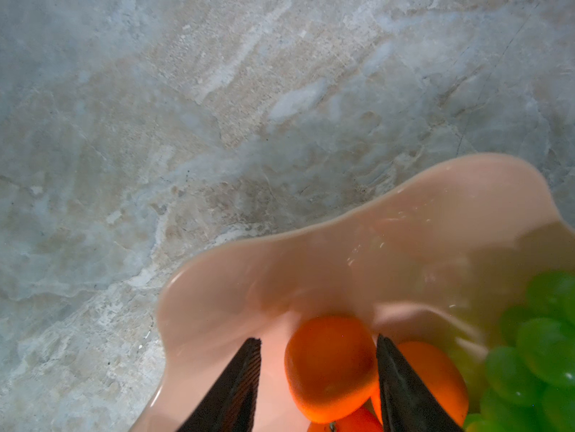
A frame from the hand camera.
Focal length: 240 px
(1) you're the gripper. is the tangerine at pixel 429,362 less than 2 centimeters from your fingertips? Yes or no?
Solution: No
